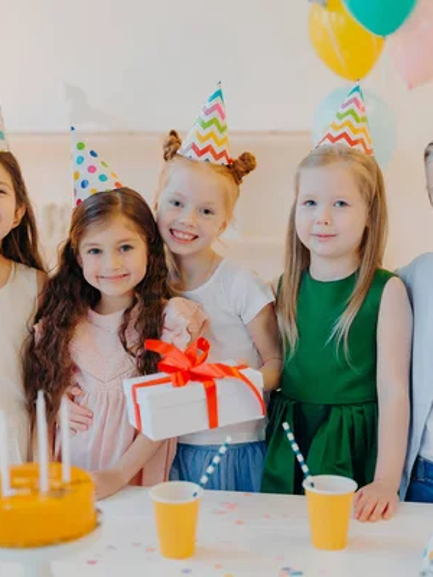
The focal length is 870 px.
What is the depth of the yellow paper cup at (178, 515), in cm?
129.2
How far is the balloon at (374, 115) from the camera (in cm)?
285.5
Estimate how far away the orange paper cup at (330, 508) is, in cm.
132.1
